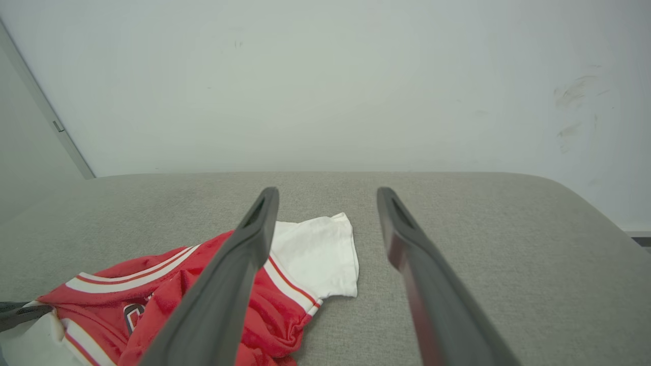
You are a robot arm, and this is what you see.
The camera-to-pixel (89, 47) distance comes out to 24.4 inches.
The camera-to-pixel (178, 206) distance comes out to 17.0 inches.
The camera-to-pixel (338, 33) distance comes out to 20.7 inches.
